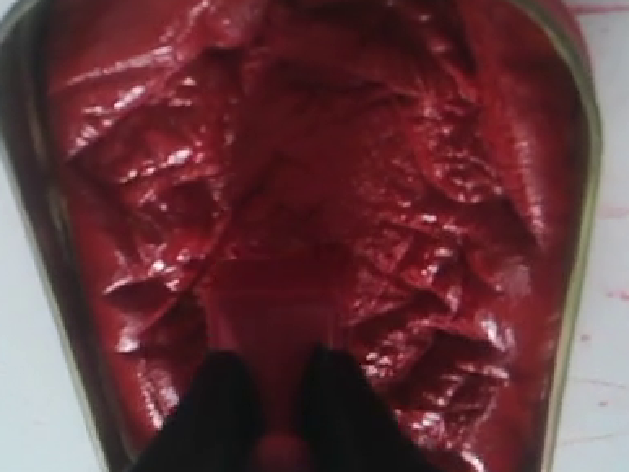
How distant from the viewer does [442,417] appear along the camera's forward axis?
14.0cm

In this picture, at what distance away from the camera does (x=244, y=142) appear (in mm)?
121

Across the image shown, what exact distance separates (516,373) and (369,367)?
0.024 m

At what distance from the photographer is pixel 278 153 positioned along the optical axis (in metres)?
0.121

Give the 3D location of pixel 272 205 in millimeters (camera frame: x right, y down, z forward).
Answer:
(-7, -5, 124)

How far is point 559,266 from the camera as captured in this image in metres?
0.125

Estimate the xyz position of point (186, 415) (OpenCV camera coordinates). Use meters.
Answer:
(-0.015, 0.021, 0.095)

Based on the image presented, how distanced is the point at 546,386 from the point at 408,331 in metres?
0.026

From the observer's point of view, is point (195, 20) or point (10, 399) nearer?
point (195, 20)

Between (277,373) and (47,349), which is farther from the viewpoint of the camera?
(47,349)

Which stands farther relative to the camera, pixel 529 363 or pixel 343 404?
pixel 529 363

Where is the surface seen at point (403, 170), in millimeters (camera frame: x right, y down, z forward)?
(13, -10, 120)

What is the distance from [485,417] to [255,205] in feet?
0.176

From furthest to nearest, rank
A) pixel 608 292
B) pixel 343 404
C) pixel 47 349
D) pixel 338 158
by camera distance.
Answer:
pixel 47 349 > pixel 608 292 > pixel 338 158 > pixel 343 404

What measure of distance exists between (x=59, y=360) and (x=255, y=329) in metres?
0.092

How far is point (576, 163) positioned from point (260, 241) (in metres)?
0.048

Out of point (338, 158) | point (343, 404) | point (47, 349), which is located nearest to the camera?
point (343, 404)

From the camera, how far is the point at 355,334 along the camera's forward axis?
0.437ft

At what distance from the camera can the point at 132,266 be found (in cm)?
13.1

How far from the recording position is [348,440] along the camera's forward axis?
0.298 ft

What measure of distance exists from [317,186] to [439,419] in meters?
0.047

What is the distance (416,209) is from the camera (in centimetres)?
12.3

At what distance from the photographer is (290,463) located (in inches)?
3.94
